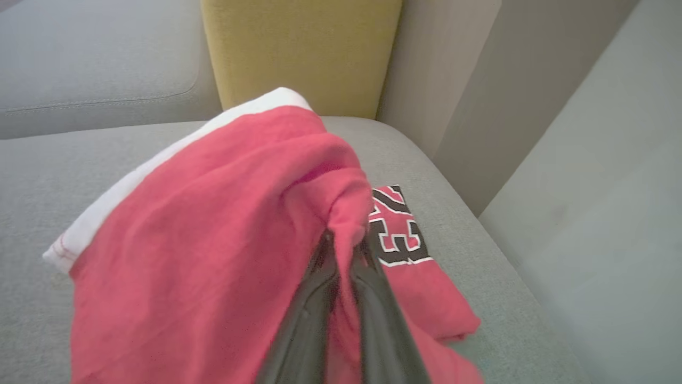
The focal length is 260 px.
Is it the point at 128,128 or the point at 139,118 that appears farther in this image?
the point at 139,118

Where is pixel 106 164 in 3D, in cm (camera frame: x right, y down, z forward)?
(-24.5, -5.2, 26.6)

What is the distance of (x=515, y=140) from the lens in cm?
46.8

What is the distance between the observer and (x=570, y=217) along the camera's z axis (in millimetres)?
450

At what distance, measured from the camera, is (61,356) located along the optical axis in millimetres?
153

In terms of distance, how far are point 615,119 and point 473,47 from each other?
0.857 feet

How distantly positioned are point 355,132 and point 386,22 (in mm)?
188

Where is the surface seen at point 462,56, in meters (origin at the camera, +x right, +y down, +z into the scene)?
(0.166, -0.216, 0.356)

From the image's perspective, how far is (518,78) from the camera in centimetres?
36.6

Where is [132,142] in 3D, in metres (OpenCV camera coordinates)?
(-0.245, -0.084, 0.301)

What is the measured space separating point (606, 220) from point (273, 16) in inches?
23.41

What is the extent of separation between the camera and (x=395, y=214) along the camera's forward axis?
22.2 cm

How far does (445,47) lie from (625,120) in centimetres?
29.0

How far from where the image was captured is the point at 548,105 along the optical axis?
427 millimetres

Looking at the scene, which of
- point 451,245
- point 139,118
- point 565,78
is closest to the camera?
point 451,245

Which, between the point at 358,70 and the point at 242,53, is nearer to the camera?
the point at 242,53

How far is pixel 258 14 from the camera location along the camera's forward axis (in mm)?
357

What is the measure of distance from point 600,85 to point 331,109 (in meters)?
0.439

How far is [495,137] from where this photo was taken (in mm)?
449

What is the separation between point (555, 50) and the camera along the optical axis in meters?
0.347

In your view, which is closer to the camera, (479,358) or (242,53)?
(479,358)

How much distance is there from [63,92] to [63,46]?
152 mm

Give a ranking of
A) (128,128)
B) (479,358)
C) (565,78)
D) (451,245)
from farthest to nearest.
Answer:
(565,78) > (128,128) > (451,245) > (479,358)
